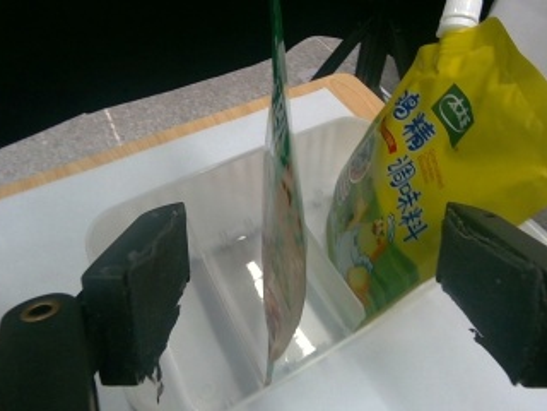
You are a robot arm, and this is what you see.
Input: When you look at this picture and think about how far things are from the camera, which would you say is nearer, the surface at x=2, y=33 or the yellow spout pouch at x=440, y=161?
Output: Between the surface at x=2, y=33 and the yellow spout pouch at x=440, y=161, the one that comes first in depth is the yellow spout pouch at x=440, y=161.
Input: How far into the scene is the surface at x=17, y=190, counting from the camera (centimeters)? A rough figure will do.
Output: The scene depth at the surface at x=17, y=190 is 39 cm.
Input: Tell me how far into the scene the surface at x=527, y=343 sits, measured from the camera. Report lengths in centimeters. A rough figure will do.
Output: The surface at x=527, y=343 has a depth from the camera of 7 cm.
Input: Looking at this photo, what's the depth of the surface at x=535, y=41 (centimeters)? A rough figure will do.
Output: Along the camera's viewing axis, the surface at x=535, y=41 is 138 cm out.
